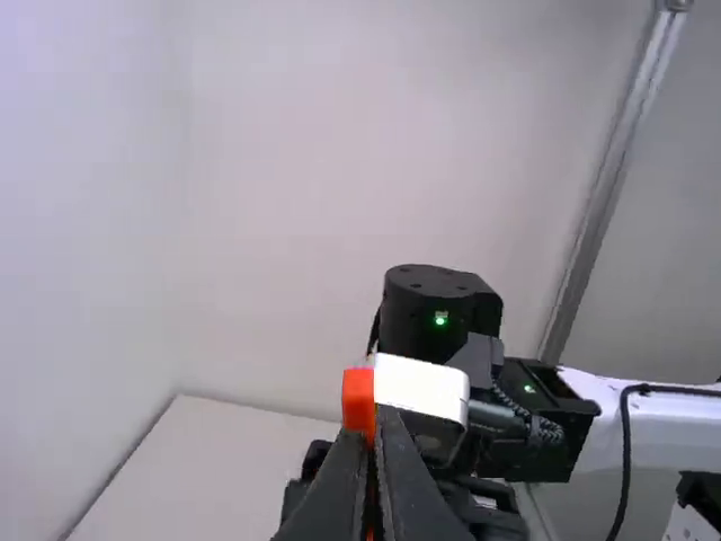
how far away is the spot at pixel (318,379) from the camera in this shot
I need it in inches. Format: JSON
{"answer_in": 39.4}
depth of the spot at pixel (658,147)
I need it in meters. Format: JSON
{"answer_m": 0.808}
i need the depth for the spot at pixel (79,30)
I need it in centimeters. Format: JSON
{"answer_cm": 52.9}
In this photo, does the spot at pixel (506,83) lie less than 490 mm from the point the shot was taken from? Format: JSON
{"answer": false}
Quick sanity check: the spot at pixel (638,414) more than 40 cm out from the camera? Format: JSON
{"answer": false}
